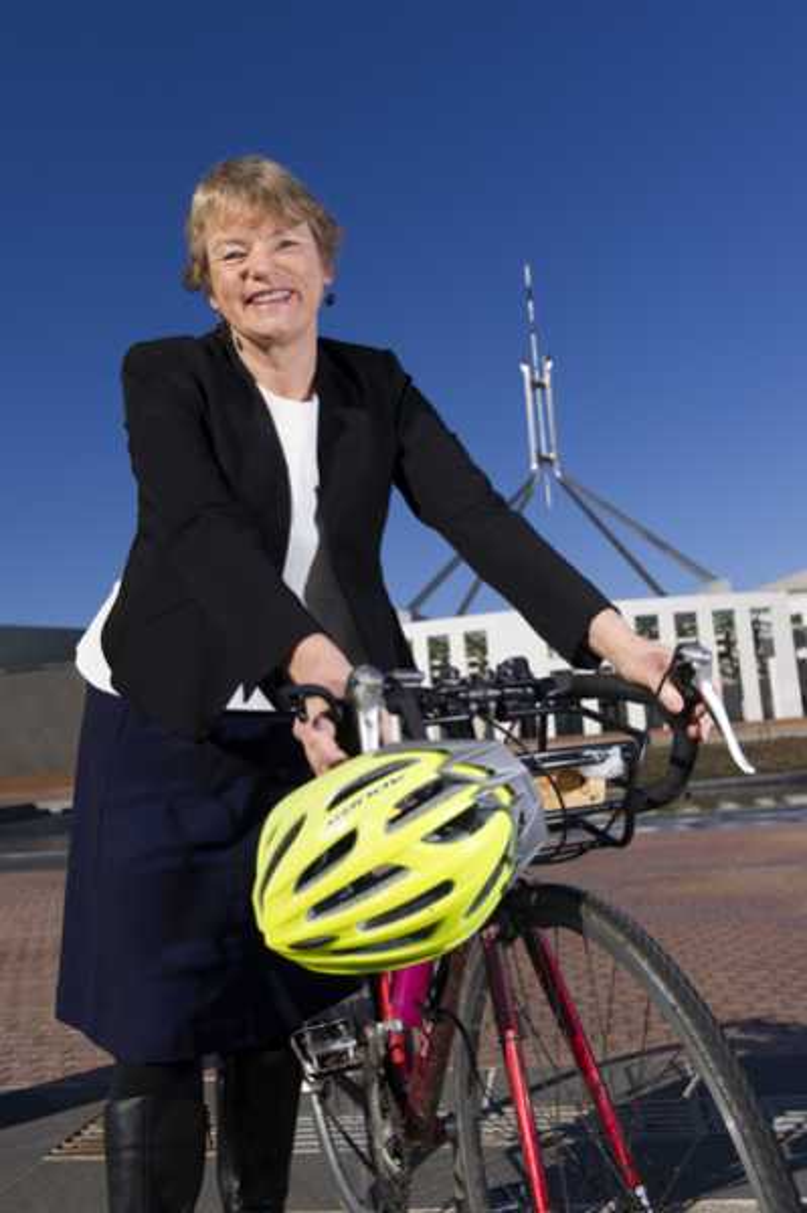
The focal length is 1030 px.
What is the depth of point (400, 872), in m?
1.019
